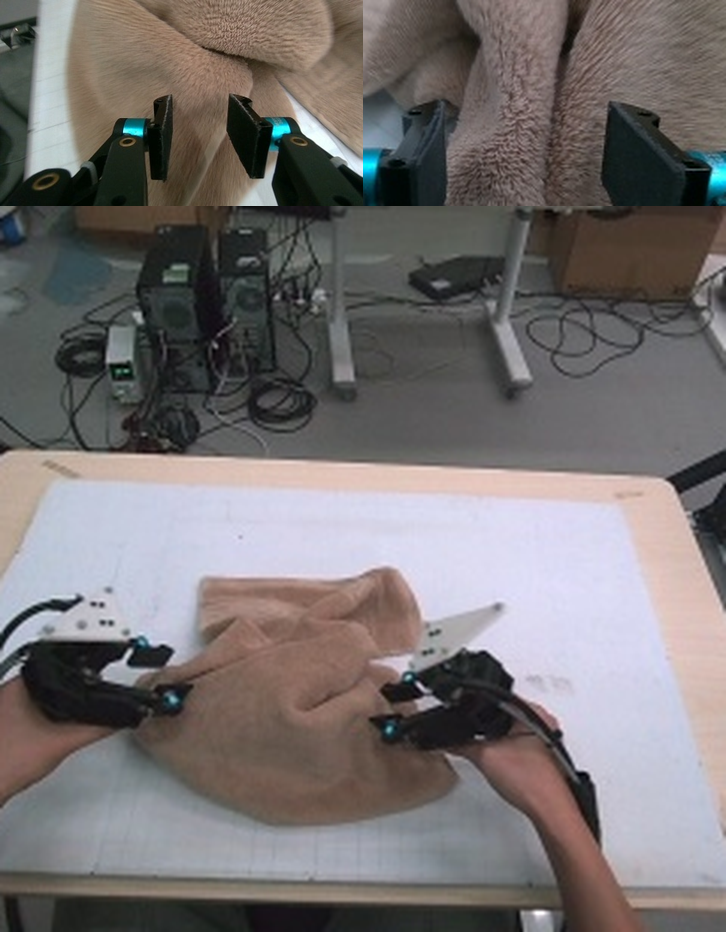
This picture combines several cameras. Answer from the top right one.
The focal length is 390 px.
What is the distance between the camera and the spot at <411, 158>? Estimated at 0.074 metres.
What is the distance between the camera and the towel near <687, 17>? Estimated at 0.148 metres.
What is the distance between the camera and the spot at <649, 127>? Estimated at 0.094 metres.
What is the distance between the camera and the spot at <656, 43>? Estimated at 0.145 metres.
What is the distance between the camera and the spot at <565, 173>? Estimated at 0.131 metres.
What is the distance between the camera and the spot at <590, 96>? Estimated at 0.140 metres.
